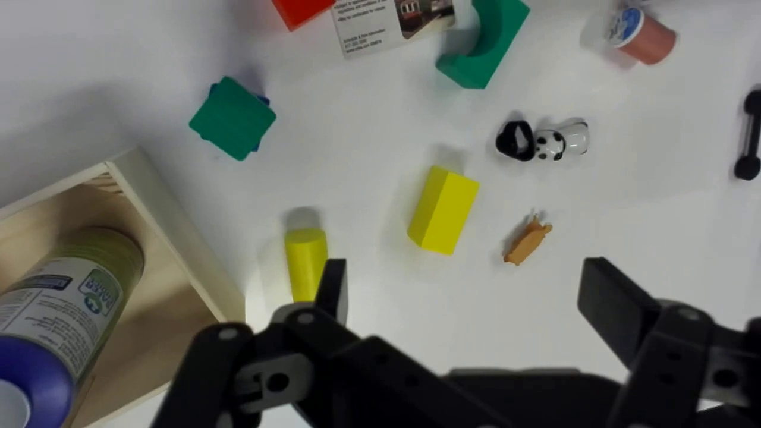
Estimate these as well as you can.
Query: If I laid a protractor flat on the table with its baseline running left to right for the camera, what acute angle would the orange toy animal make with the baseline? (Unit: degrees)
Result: 44 deg
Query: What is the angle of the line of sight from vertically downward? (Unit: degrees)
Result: 23 deg
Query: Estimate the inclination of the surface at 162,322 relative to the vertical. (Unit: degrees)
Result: 87 deg
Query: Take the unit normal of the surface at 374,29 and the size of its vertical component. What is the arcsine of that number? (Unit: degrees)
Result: 88 deg
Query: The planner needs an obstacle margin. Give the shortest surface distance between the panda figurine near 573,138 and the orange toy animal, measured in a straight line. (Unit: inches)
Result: 2.0 inches
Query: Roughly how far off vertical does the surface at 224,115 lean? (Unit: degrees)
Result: 86 deg
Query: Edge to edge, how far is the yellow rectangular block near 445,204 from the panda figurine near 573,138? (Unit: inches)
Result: 2.4 inches
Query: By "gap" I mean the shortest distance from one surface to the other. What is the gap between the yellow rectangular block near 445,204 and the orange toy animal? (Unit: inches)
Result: 2.5 inches
